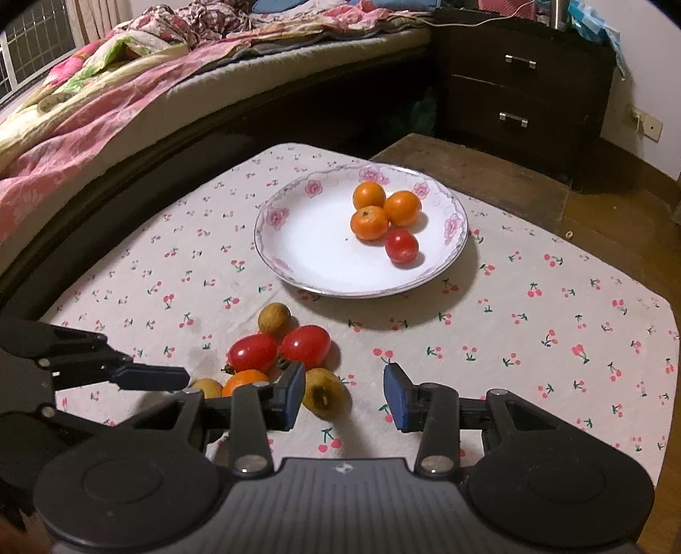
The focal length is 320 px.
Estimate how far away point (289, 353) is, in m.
0.198
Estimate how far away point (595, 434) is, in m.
0.151
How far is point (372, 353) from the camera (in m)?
0.217
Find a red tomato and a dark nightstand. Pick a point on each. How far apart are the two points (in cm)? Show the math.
Red tomato: at (400, 243), depth ≈ 24.5 cm
Dark nightstand: at (526, 89), depth ≈ 66.2 cm
Difference in the image plane ≈ 74.2 cm
Depth difference = 66.2 − 24.5 = 41.7 cm
Total distance = √(difference in the image plane² + depth difference²) = √(74.2² + 41.7²) = 85.1 cm
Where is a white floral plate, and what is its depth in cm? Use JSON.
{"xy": [306, 241], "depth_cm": 28.9}
